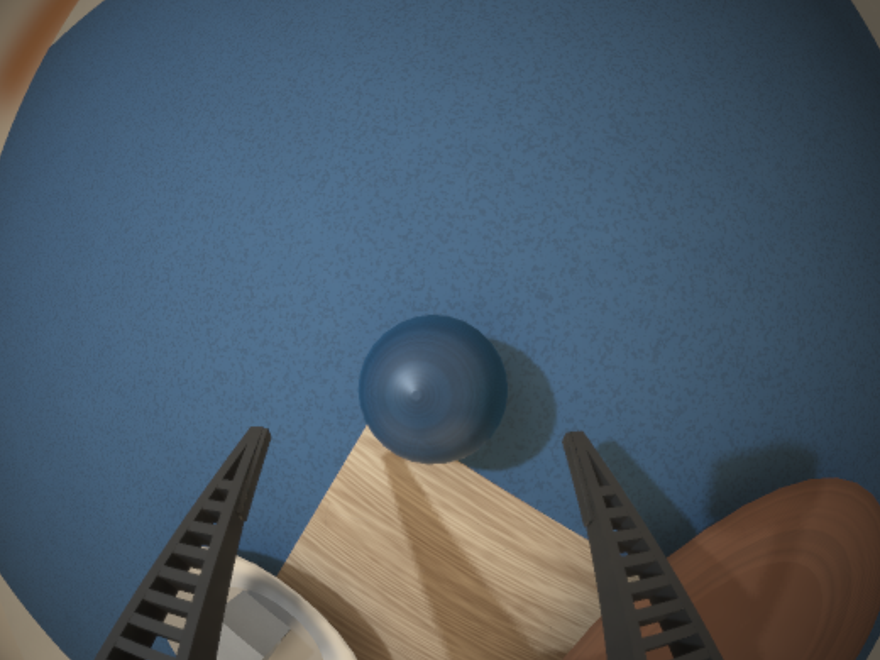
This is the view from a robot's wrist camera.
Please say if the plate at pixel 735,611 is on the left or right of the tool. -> right
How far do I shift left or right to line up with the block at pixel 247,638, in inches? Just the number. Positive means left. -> +3.6
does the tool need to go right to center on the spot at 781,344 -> Yes
